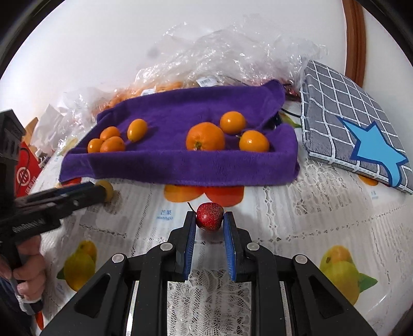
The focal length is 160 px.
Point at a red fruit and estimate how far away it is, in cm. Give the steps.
Position in the image: (209, 216)
Endpoints: (208, 232), (210, 202)
Size in pixels = sqrt((210 - 208)^2 + (232 - 202)^2) = 30 px
Real size: about 2.2 cm
Depth = focal length * real size / size in pixels = 160 * 2.2 / 30 = 11.7 cm
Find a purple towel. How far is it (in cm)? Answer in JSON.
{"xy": [181, 160], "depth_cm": 15.0}
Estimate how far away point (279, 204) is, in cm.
13.7
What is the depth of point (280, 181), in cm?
14.2
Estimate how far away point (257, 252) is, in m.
0.072
